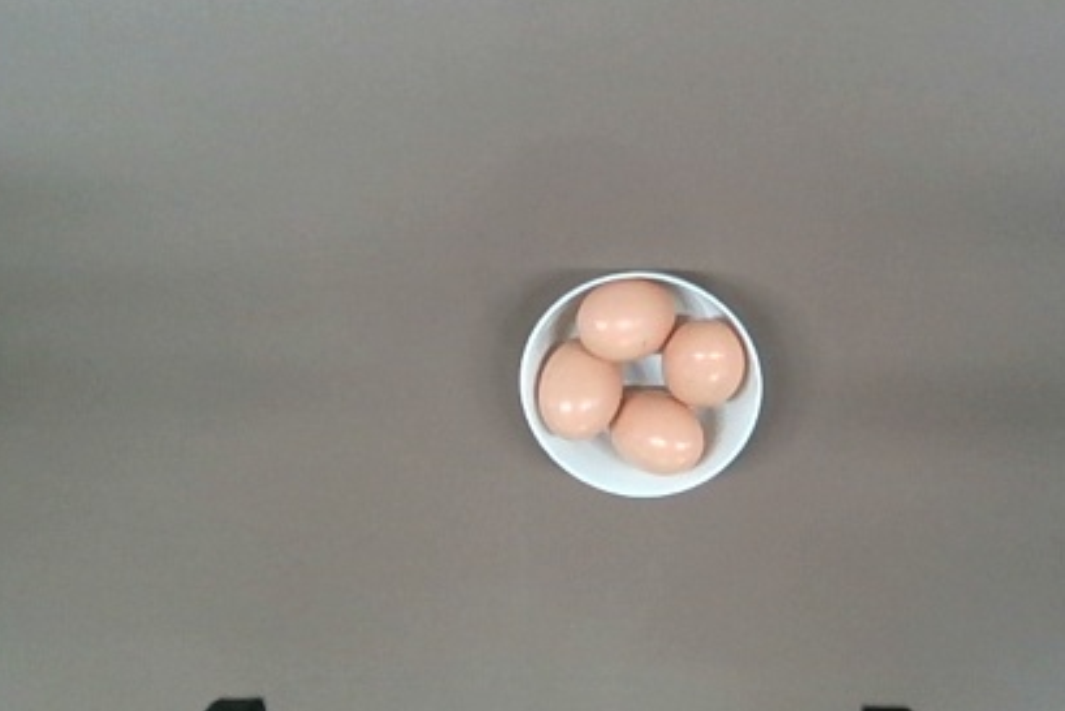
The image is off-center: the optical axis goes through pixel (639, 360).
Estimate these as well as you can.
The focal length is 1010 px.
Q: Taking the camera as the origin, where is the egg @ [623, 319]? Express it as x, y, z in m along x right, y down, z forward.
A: (-0.007, -0.020, 0.479)
